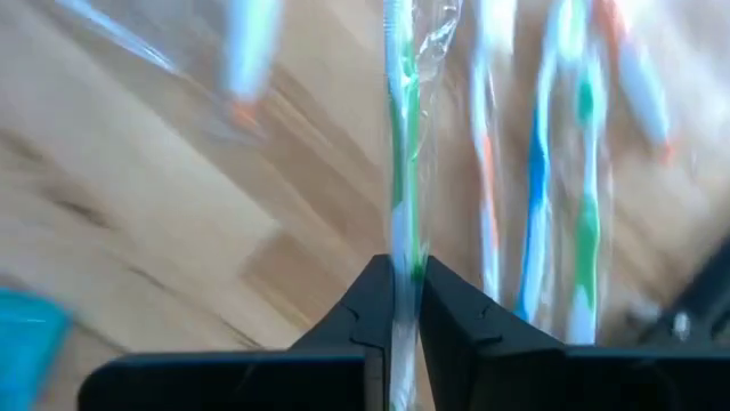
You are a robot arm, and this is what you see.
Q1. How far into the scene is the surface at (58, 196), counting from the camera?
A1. Approx. 15.6 cm

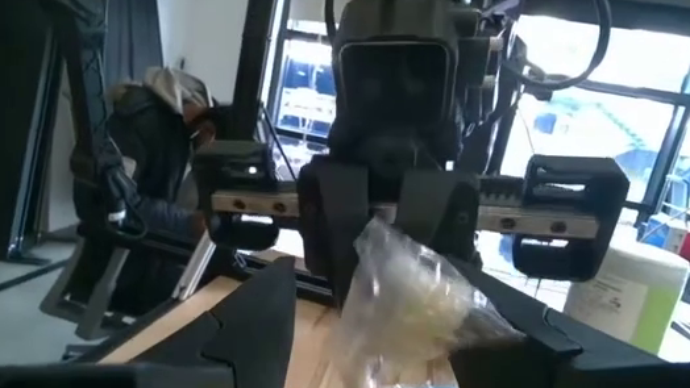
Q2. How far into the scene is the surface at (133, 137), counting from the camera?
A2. Approx. 118.1 cm

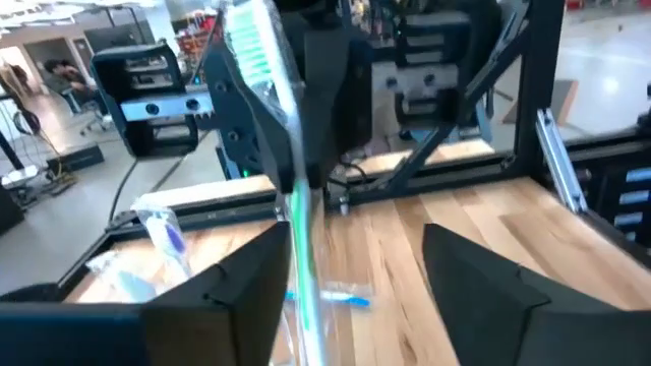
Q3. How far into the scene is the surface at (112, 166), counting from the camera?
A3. Approx. 378.7 cm

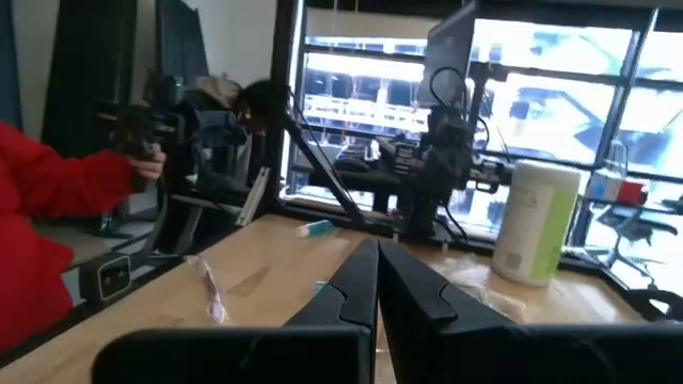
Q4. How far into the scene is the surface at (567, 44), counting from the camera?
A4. Approx. 320.7 cm

